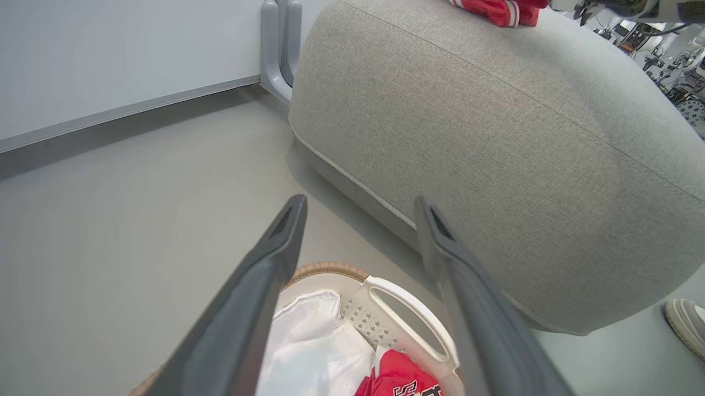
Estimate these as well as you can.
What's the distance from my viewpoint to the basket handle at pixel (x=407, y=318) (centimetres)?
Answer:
29.7
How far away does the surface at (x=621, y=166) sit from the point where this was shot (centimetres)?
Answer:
25.2
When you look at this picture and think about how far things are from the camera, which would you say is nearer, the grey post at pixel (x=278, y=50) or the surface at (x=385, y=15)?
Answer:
surface at (x=385, y=15)
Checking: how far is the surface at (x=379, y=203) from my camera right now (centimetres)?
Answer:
43.4
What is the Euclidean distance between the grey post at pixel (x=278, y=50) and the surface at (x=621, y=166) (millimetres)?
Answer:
700
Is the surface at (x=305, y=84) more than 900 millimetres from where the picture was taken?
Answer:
No.
